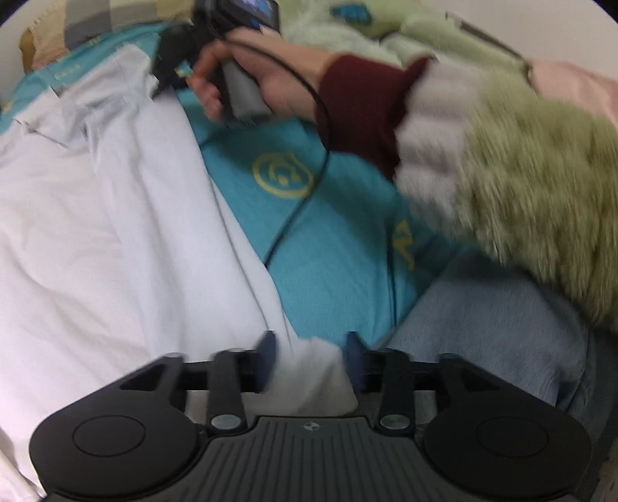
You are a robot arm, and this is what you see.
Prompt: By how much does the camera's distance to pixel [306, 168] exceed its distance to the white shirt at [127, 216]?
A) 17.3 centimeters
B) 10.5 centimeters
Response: B)

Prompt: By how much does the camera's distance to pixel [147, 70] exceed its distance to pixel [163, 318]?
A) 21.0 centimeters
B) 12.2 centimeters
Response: B)

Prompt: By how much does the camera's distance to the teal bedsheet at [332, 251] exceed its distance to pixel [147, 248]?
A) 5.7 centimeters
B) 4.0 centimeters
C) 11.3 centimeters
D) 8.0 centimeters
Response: A)

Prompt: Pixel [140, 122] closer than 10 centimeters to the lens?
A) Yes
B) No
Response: B)

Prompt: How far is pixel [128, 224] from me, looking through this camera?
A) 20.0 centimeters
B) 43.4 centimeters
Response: A)

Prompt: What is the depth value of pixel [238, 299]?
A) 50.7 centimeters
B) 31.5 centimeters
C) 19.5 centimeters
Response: C)

